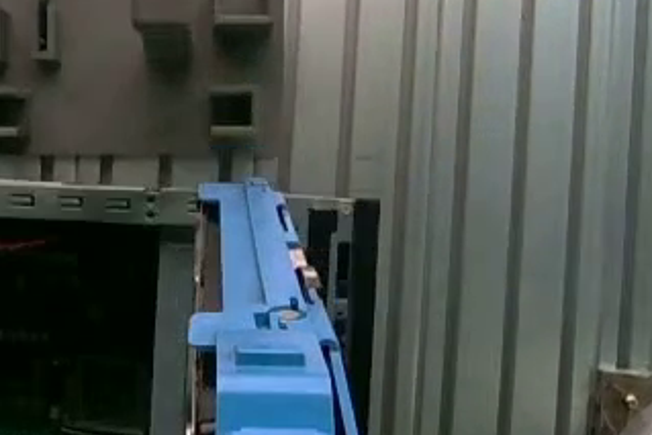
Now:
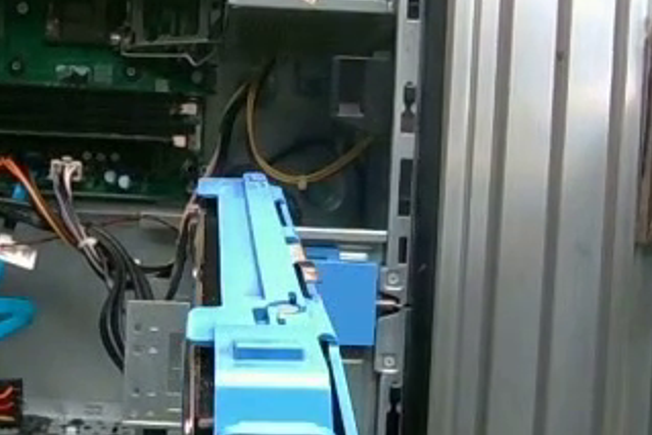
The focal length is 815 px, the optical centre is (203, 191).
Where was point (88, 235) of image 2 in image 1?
out of view
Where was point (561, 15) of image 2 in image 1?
[504, 372]
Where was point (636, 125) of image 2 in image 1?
out of view
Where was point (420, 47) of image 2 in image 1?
out of view
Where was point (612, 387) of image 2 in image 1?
out of view
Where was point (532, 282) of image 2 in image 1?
out of view
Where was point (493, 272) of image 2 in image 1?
out of view
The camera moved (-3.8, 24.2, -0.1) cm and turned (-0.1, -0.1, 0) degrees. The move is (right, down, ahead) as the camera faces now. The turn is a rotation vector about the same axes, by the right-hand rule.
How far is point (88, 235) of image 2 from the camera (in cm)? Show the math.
In image 1: out of view, so can't triangulate
Depth by eye ≈ 47.5 cm
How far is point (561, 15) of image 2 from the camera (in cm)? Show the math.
In image 1: (504, 372)
Lens distortion: small
With the camera's turn undone = (504, 372) rotated by (0.1, 0.1, 0) degrees = (506, 371)
Shift in y = 371 − 15 = 356 px
Pixels from centre = 371 − 191 = 180 px
Depth = (focal length × move down − pixels from centre × move ahead) ÷ shift = (815 × 24.2 − 180 × (-0.1)) ÷ 356 = (19723 − (-18)) ÷ 356 = 19741 ÷ 356 = 55.5 cm
